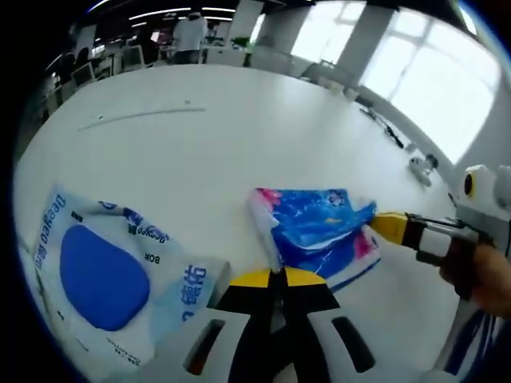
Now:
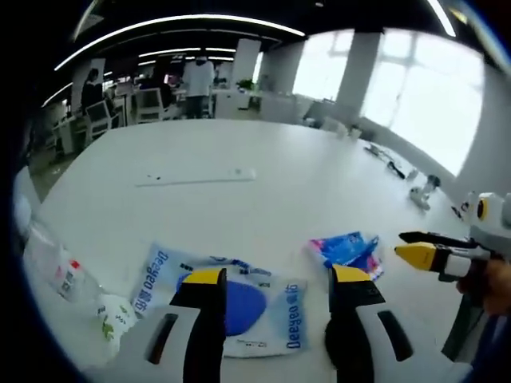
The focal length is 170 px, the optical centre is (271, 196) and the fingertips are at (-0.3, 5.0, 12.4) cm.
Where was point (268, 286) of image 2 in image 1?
[156, 262]
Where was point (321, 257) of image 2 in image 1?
[270, 219]
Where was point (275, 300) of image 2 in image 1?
[163, 290]
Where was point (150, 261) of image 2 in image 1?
[48, 207]
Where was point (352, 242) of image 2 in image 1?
[333, 203]
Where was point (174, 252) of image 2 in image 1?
[72, 196]
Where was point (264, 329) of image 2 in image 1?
[142, 337]
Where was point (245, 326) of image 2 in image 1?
[118, 322]
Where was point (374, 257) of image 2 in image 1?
[365, 235]
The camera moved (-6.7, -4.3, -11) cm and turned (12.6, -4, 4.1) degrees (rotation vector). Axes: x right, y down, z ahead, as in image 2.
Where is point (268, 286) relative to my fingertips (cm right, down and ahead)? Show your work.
Match in image 1: (156, 262)
Lens distortion: too large to triangulate
Depth ≈ 19.7 cm
Right of the camera ≈ -0.4 cm
Down from the camera ≈ 11.6 cm
From the fingertips = (right, down, depth) − fingertips = (-0.4, 11.6, 19.7) − (-0.3, 5.0, 12.4) = (-0.1, 6.6, 7.3) cm
Between the fingers? no
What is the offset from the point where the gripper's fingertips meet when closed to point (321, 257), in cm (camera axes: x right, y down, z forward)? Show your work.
Match in image 1: (270, 219)
Lens distortion: too large to triangulate
Depth ≈ 22.6 cm
Right of the camera ≈ 7.1 cm
Down from the camera ≈ 8.7 cm
From the fingertips = (right, down, depth) − fingertips = (7.1, 8.7, 22.6) − (-0.3, 5.0, 12.4) = (7.4, 3.7, 10.2) cm
Between the fingers? no
